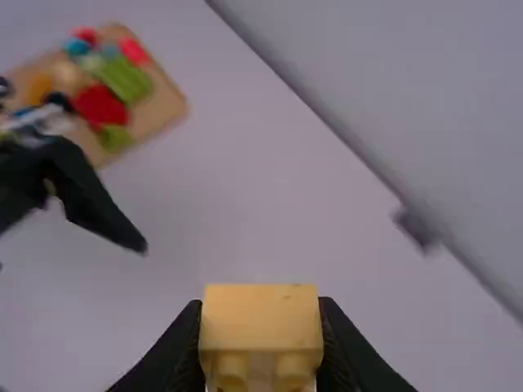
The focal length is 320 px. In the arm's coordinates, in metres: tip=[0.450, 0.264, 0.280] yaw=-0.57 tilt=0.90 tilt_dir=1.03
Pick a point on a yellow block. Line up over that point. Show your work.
Yellow block: pixel (261, 319)
Where the gripper would land: (264, 317)
Gap right in the picture ~ 0.000 m
Gap up in the picture ~ -0.001 m
Picture right, in the arm's axes = (cos(yaw), sin(yaw)) = (cos(-0.57), sin(-0.57)) = (0.842, -0.540)
Picture up, in the arm's axes = (-sin(yaw), cos(yaw)) = (0.540, 0.842)
Move = gap right * picture right + gap up * picture up = 0.000 * (0.842, -0.540) + (-0.001) * (0.540, 0.842) = (-0.001, -0.001) m
Target = tip + move = (0.450, 0.264) + (-0.001, -0.001) = (0.449, 0.263) m
Distance to move = sqrt((-0.001)**2 + (-0.001)**2) = 0.001 m
Lined up to begin with (within 0.02 m)? 0.001 < 0.02, so yes
